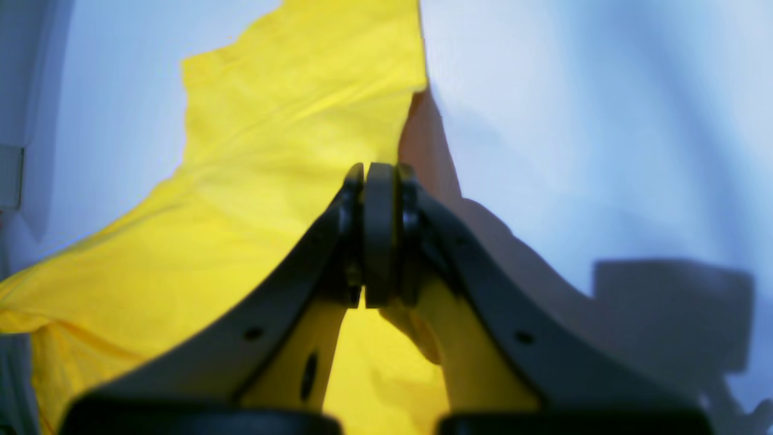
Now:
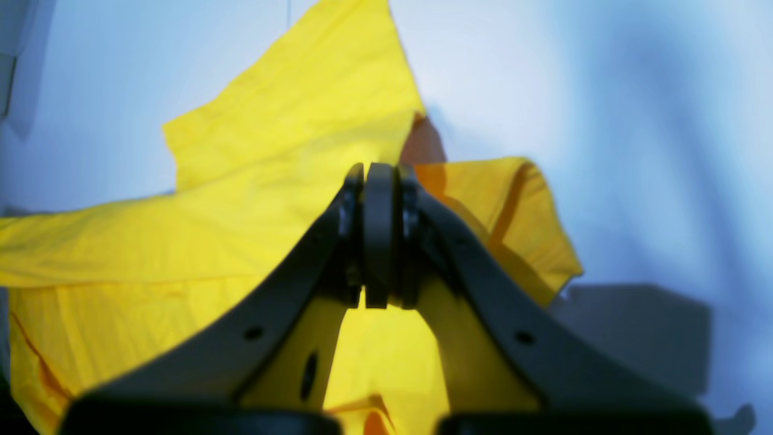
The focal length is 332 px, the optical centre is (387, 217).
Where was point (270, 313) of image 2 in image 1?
on the gripper
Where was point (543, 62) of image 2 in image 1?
[580, 215]
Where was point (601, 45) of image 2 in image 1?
[650, 199]
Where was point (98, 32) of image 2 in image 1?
[103, 139]
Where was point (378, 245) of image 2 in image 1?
on the gripper
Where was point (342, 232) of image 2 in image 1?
on the gripper
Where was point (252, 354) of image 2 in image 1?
on the gripper
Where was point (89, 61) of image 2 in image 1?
[96, 167]
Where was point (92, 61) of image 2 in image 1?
[99, 168]
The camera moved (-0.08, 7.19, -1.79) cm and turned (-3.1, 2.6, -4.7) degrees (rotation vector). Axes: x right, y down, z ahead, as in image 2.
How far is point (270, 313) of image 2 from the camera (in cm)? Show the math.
Match in image 1: it moves with the camera, so can't triangulate
Estimated depth ≈ 6.4 cm
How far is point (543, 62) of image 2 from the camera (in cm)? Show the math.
Match in image 1: (580, 215)
Lens distortion: small
Corrected for the turn = (580, 215) rotated by (3.1, -2.6, 4.7) degrees = (561, 212)
Disparity in y = 212 - 62 = 150 px
Pixels from centre = 212 - 217 = -5 px
Depth = (focal length × move down - pixels from centre × move ahead) / disparity = (332 × 7.19 - (-5) × (-1.79)) / 150 = (2387.08 - 8.95) / 150 = 2378.13 / 150 = 15.9 cm
